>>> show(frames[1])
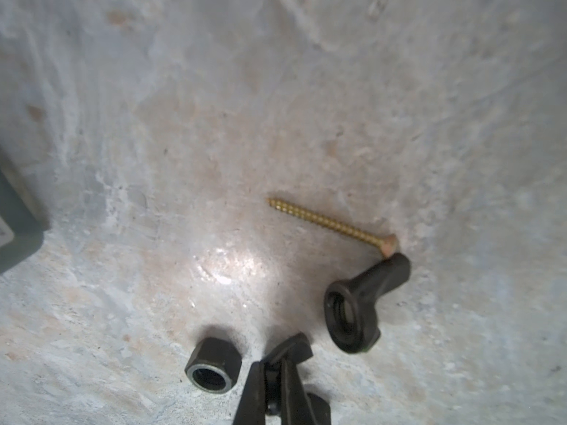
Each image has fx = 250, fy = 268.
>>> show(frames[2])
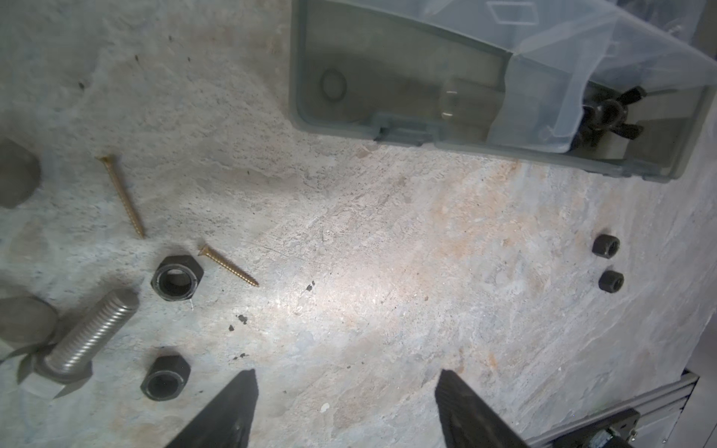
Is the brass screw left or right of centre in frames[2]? left
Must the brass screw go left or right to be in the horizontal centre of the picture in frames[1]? left
